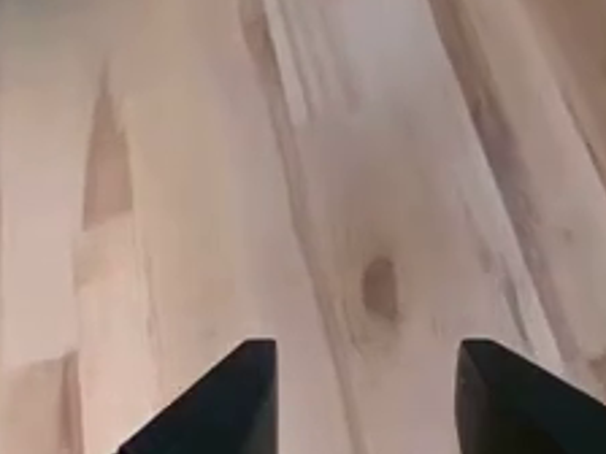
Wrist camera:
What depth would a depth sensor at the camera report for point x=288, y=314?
413 millimeters
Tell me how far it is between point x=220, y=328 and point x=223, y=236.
50 millimeters
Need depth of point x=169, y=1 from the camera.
542 millimeters
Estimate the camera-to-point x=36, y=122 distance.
527 millimeters
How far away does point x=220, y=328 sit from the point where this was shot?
421 millimeters
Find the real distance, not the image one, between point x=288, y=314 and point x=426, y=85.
140 millimeters
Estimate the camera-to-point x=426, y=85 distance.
452 millimeters
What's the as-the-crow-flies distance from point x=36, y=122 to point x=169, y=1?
110 millimeters
